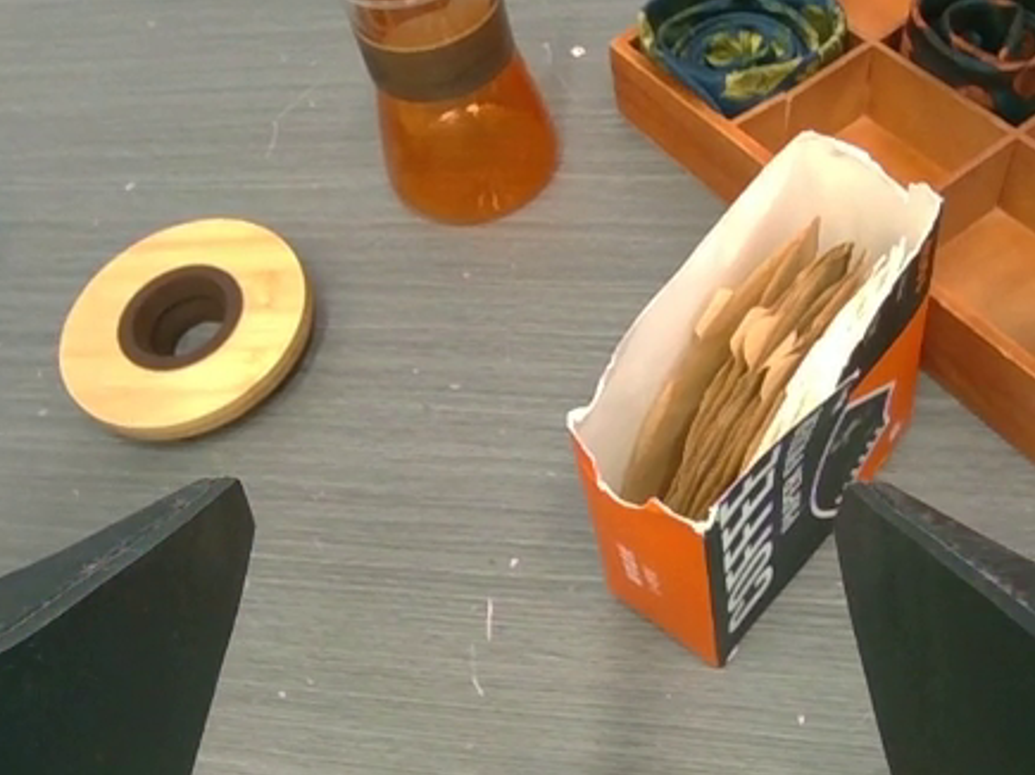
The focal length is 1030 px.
Prompt: Give your best guess for how wide the round wooden collar located at (215, 272) is. (in m)
Response: 0.119

Prompt: Please tell me the depth of the round wooden collar located at (215, 272) as seen from the camera. (in m)
Response: 0.491

